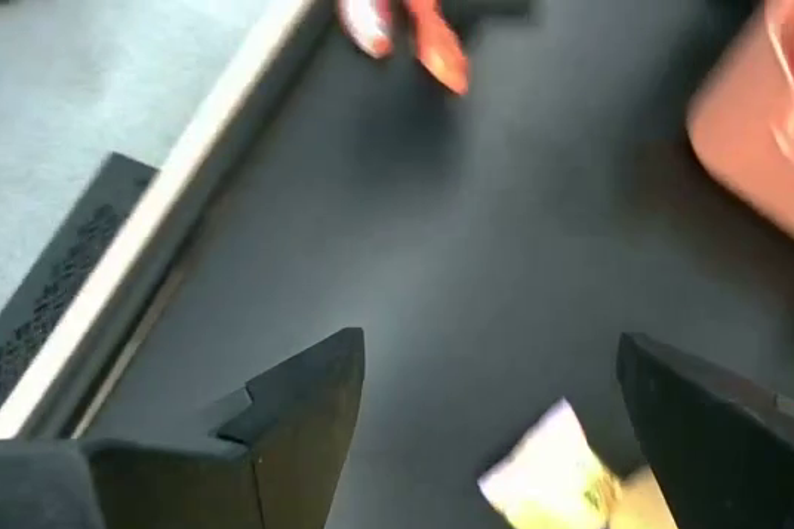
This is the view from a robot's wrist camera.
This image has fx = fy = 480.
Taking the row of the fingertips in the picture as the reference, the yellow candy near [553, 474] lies below it.
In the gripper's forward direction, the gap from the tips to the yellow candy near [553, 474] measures 14.2 centimeters.
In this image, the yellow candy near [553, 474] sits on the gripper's right.
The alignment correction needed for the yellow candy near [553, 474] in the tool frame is 5.5 centimeters right and 16.7 centimeters down.
